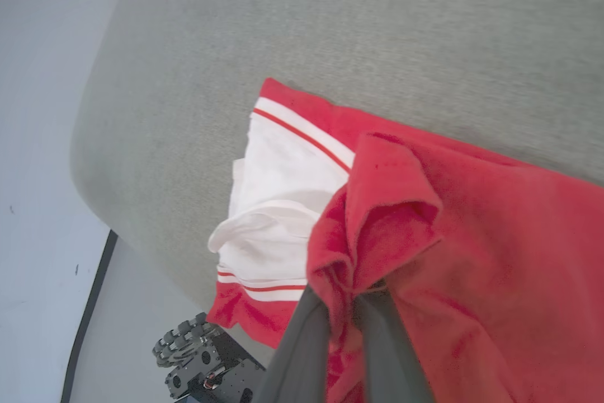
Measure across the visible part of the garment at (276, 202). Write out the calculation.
Physical span ≈ 16.9 cm
Edge pixels: (229, 326), (308, 122)
Apparent span = √((308 - 229)² + (326 - 122)²) = 219 px
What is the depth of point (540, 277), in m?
0.13
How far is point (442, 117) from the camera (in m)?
0.17
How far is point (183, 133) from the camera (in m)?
0.28
